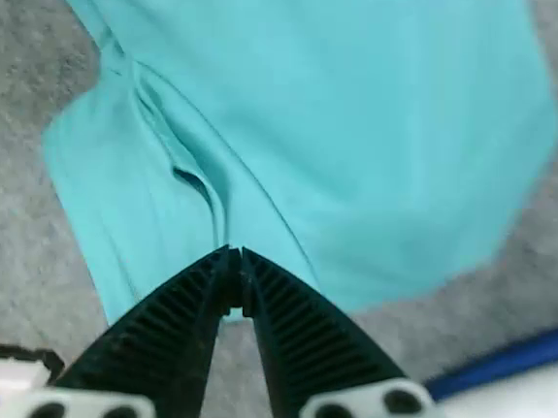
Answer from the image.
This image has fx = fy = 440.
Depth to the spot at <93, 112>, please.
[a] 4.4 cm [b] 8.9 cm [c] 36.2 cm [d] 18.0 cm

d

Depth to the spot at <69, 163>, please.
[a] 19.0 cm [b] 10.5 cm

a

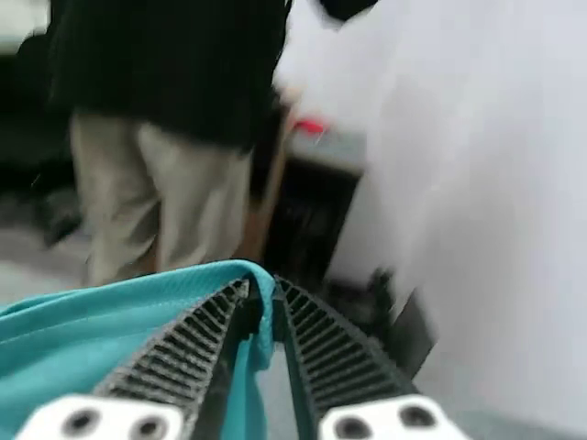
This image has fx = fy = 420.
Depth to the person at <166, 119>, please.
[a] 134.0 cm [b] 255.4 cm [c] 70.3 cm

c

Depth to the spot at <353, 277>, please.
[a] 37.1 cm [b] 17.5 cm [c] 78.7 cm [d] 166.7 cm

d

